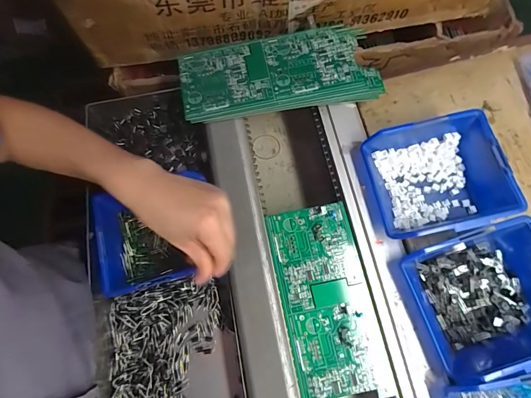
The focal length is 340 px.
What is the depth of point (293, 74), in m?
0.42
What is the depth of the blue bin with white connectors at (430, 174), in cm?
37.7
